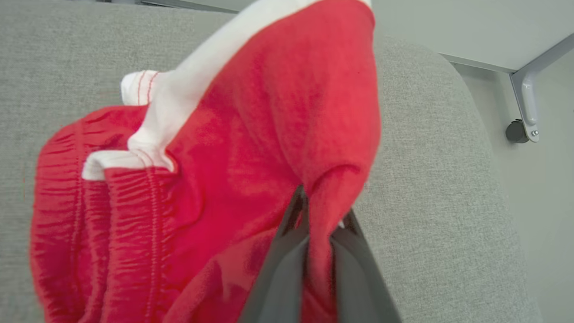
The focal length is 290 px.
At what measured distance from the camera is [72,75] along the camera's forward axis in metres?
0.193

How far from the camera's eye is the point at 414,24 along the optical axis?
64.2cm

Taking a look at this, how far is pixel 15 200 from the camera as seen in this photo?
15.8 centimetres

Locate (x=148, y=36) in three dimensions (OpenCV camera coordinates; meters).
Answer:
(-0.102, -0.092, 0.221)

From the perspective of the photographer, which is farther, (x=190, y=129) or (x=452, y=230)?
(x=452, y=230)

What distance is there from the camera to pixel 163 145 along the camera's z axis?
14.4 cm

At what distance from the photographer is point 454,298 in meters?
0.209

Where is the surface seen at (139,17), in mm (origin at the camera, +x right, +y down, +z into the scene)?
(-111, -109, 228)

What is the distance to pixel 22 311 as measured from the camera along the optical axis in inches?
5.59

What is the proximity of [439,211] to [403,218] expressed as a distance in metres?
0.039

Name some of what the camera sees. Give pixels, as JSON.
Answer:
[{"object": "red shorts", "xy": [213, 192]}]

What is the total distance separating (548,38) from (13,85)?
36.93 inches

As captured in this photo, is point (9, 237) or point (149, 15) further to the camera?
point (149, 15)

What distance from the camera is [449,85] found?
306 millimetres

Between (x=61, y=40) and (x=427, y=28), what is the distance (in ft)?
2.269

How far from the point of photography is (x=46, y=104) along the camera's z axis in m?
0.182

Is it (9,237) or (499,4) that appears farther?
(499,4)

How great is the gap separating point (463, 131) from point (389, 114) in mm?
90
